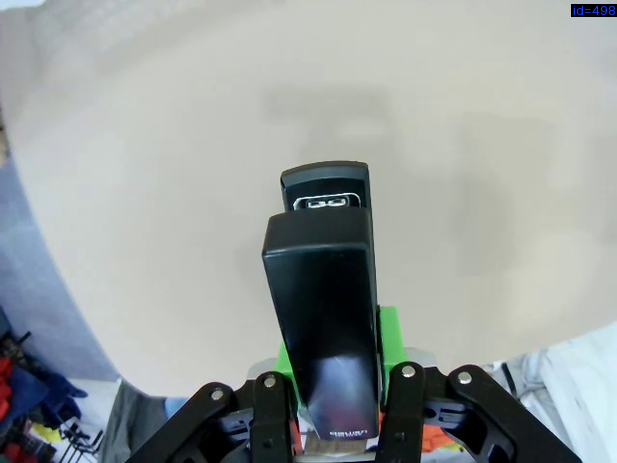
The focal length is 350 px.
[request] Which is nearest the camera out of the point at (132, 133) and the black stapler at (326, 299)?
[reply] The black stapler at (326, 299)
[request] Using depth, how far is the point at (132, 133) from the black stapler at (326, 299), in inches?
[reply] Roughly 8.7 inches
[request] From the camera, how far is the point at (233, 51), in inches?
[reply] Roughly 8.1 inches
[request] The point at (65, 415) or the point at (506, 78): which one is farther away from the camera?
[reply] The point at (65, 415)
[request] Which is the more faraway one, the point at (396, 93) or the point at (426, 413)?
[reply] The point at (396, 93)
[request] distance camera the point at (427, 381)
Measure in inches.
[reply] Roughly 4.0 inches
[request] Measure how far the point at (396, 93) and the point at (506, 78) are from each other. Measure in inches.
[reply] Roughly 3.1 inches
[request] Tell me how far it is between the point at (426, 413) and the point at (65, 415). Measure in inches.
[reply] Roughly 114.6 inches
